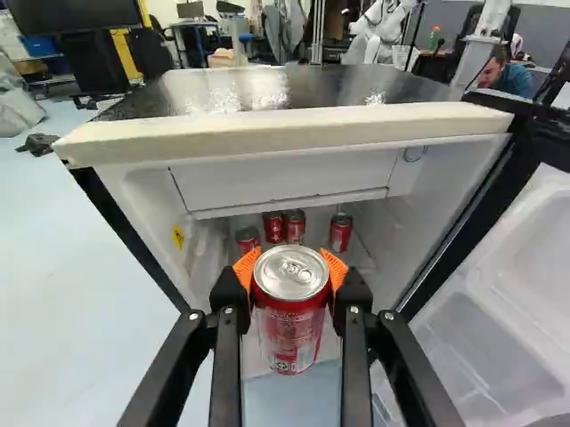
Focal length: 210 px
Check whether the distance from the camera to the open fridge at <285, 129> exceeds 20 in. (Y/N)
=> N
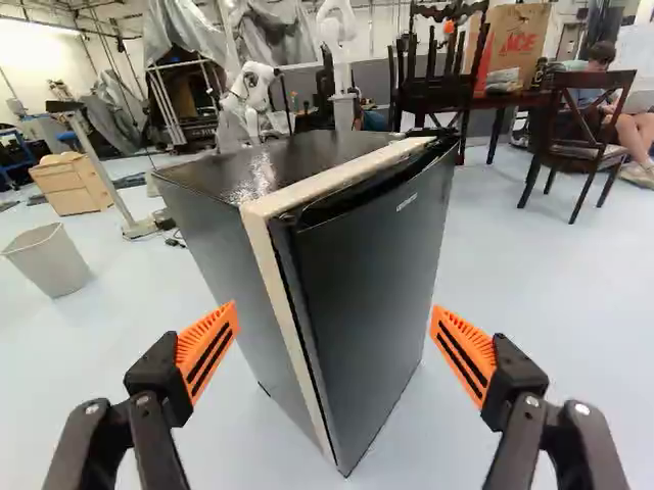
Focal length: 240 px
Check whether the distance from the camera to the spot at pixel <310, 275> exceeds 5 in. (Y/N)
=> Y
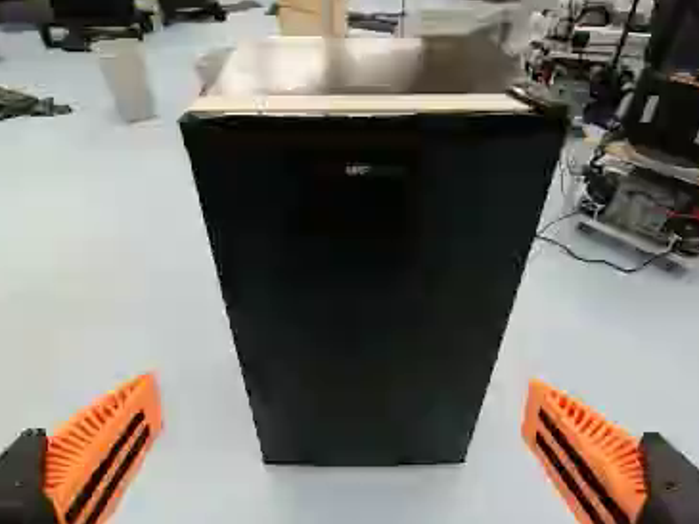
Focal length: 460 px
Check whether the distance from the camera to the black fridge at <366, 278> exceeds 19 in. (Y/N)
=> Y
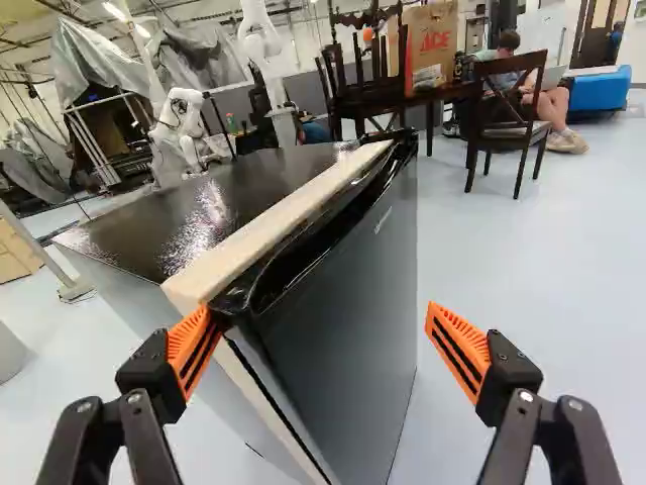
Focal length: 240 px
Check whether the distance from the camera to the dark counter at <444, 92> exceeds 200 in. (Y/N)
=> N
